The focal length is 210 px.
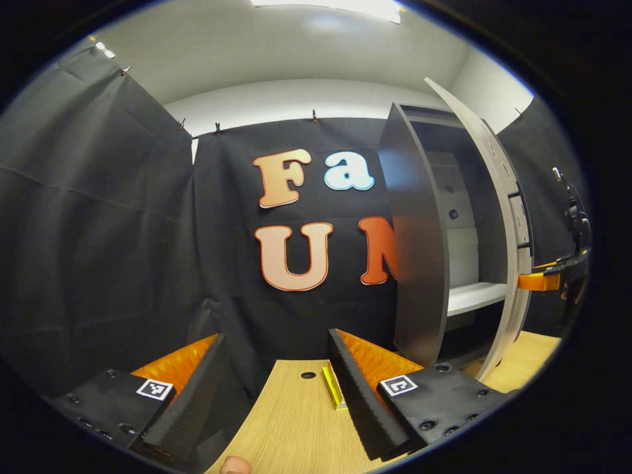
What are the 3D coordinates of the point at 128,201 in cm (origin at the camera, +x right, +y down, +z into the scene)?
(-59.0, -13.6, 46.5)

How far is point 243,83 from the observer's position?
163.9cm

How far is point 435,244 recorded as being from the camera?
449 millimetres

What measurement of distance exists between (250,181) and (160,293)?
2.324 ft

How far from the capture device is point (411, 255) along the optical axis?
0.61 metres

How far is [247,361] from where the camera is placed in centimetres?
85.6

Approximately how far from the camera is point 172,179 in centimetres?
73.5

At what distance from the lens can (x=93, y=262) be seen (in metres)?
0.31

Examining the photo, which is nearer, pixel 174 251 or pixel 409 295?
pixel 409 295

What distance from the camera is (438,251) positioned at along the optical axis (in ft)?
1.43

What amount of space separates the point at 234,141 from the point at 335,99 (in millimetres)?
1278

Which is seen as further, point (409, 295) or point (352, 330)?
point (352, 330)

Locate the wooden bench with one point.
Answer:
(295, 428)

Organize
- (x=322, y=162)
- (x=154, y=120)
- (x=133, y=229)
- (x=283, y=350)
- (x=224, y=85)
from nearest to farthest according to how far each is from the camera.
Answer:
(x=133, y=229), (x=154, y=120), (x=283, y=350), (x=322, y=162), (x=224, y=85)

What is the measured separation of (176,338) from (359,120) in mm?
1553

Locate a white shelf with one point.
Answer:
(473, 296)

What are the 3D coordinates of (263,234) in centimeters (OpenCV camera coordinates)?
(-23.4, -1.2, 92.4)

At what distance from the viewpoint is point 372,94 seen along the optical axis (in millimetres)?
1684

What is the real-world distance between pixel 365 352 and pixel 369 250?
80.6cm
